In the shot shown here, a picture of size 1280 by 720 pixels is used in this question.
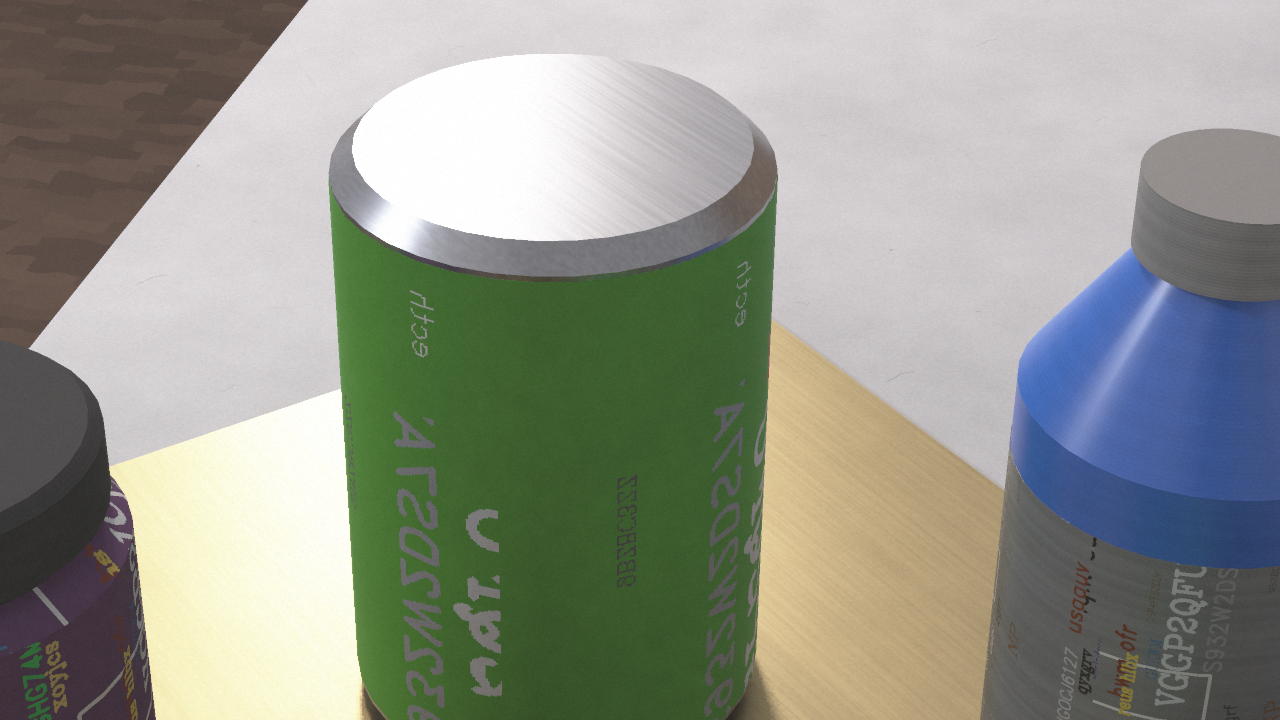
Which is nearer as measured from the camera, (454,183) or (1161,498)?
(1161,498)

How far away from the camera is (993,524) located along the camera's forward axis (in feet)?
1.710

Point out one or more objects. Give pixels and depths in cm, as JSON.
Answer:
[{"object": "can", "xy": [554, 390], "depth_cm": 40.5}]

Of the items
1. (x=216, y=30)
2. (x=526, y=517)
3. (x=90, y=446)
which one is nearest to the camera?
(x=90, y=446)

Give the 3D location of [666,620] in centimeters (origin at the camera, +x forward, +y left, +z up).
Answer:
(43.7, -0.4, -4.4)

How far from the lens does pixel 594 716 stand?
44.2cm

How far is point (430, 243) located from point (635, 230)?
0.032 meters

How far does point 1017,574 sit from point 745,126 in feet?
0.284

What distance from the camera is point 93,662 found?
369 mm

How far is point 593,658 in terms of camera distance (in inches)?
17.14

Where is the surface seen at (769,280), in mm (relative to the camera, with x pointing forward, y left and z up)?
(427, -22, 13)

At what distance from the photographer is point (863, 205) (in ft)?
2.093

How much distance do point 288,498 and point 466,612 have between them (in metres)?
0.104

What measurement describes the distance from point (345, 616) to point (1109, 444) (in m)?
0.171

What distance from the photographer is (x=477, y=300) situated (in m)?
0.398

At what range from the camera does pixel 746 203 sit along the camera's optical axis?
41.1 cm

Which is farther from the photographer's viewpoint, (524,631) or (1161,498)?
(524,631)

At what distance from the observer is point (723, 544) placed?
0.440 metres
